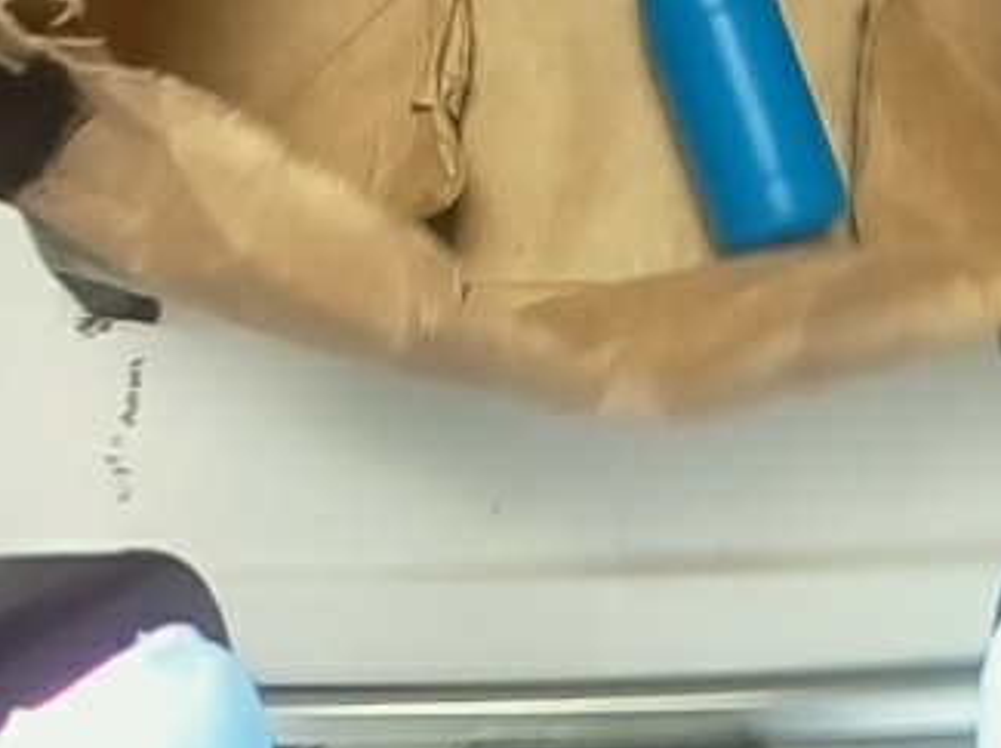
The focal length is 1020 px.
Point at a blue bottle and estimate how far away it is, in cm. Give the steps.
Position in the image: (731, 75)
Endpoints: (649, 53), (780, 7)
Size in the image = √((780 - 649)² + (53 - 7)²) = 139 px
True size ≈ 3.3 cm
Depth = focal length · true size / size in the image = 1020 · 3.3 / 139 = 24.2 cm
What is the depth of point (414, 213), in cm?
24.3
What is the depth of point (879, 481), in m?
0.258
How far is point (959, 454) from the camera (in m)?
0.259
